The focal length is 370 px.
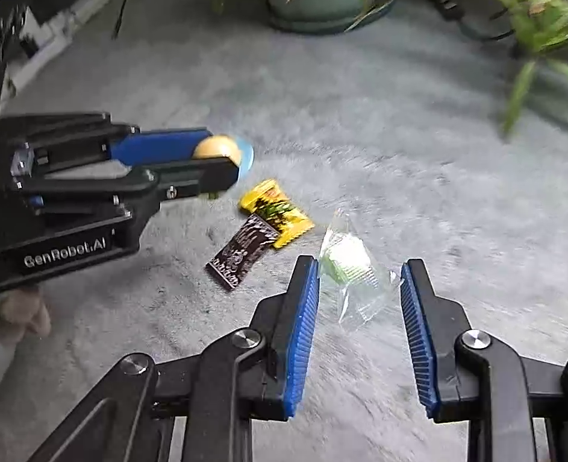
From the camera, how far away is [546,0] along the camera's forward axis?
0.16 m

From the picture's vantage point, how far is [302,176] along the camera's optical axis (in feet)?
0.86

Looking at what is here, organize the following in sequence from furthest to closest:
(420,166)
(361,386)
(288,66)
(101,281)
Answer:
1. (288,66)
2. (101,281)
3. (420,166)
4. (361,386)

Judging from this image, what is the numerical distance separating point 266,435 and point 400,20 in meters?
0.37

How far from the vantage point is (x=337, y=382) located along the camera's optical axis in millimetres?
197

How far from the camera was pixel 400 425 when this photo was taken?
0.577ft

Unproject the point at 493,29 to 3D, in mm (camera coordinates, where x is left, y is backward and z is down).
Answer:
(-197, -277, -192)

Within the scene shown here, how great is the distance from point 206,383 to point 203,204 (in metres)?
0.21

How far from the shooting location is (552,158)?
210 mm

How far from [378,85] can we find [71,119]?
0.23m

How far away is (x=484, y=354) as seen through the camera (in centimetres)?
7.1

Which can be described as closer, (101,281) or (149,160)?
(149,160)

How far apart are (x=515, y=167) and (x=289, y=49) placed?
0.786 ft

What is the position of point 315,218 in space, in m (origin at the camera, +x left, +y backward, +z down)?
(-0.021, -0.246, -0.008)

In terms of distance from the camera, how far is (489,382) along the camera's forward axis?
0.06m

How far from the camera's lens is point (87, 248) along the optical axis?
0.416 feet

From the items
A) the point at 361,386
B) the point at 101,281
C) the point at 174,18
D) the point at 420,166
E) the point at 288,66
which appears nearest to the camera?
the point at 361,386

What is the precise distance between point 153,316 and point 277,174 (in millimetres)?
137

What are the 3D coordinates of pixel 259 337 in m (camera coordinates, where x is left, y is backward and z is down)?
(0.006, -0.086, 0.025)

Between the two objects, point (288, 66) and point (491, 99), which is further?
point (288, 66)

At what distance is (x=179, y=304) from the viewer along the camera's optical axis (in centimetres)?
24.6

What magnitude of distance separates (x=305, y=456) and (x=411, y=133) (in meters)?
0.23

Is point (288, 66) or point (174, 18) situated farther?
point (174, 18)
